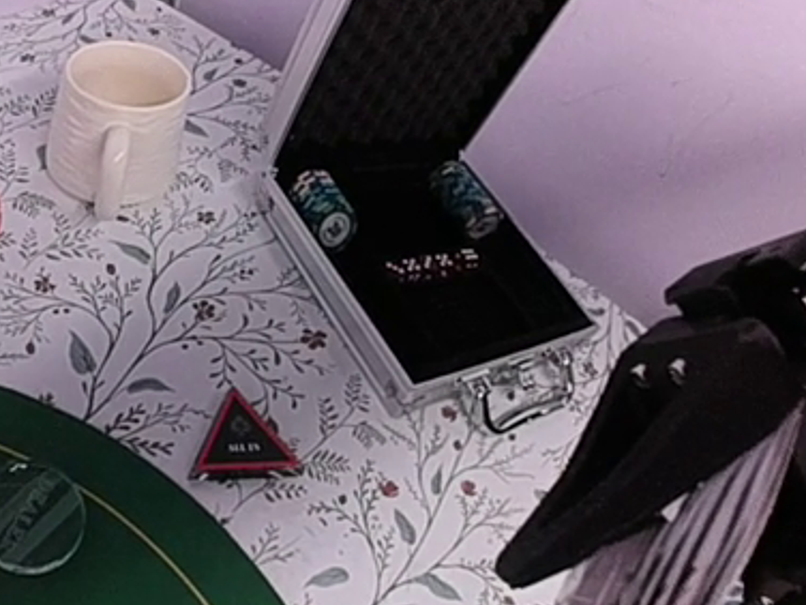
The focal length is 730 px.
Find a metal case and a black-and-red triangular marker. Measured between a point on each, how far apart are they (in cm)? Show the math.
Metal case: at (511, 387), depth ≈ 51.9 cm
Black-and-red triangular marker: at (245, 445), depth ≈ 40.9 cm
Difference in the image plane ≈ 17.6 cm
Depth difference = 51.9 - 40.9 = 11.0 cm
Total distance = sqrt(difference in the image plane^2 + depth difference^2) = sqrt(17.6^2 + 11.0^2) = 20.8 cm
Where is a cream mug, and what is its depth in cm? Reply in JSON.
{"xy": [116, 129], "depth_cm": 43.6}
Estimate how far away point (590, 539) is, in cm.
14.5
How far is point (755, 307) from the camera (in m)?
0.155
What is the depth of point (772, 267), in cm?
14.7
